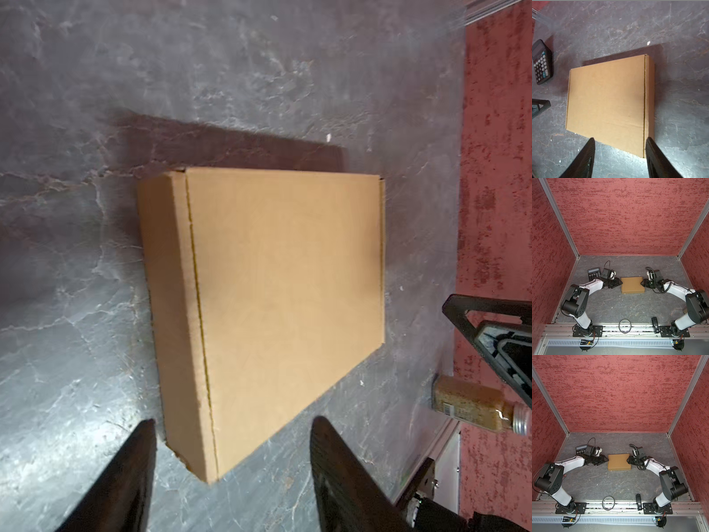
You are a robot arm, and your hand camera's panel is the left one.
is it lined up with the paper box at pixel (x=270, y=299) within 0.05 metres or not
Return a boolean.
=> True
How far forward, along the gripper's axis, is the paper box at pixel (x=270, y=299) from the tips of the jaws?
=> About 8 centimetres.
